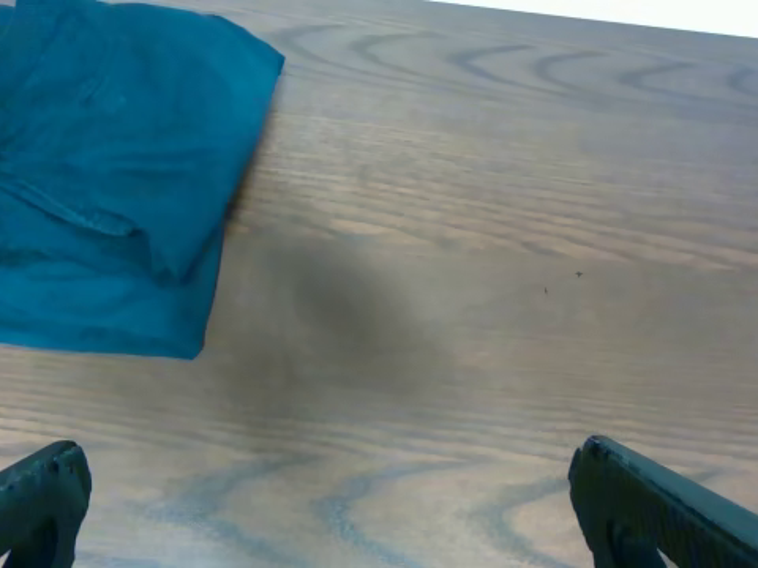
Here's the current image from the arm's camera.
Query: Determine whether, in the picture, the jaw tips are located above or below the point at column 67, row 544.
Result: above
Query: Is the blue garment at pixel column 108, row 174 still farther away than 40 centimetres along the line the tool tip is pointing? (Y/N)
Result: N
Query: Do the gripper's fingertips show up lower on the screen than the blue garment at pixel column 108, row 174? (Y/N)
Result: Y
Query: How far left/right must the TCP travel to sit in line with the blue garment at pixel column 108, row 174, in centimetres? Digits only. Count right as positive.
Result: -17.1
